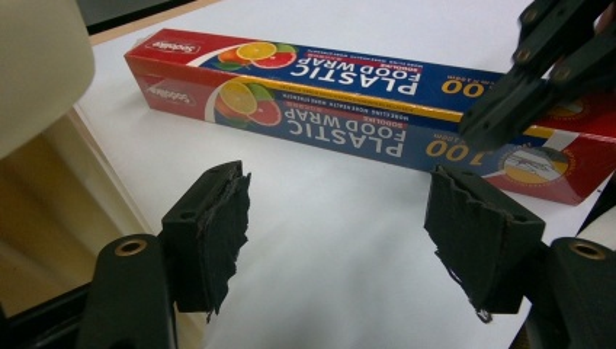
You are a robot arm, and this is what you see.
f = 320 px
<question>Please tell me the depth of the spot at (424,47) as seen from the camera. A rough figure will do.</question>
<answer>around 34 centimeters</answer>
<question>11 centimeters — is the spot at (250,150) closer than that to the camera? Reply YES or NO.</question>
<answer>NO</answer>
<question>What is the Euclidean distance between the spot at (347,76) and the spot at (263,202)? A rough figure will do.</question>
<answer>around 10 centimeters</answer>
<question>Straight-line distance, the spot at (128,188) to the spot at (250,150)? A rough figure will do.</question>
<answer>around 9 centimeters</answer>
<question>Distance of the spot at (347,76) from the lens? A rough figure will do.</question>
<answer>around 21 centimeters</answer>
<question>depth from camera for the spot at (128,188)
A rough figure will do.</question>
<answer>around 23 centimeters</answer>
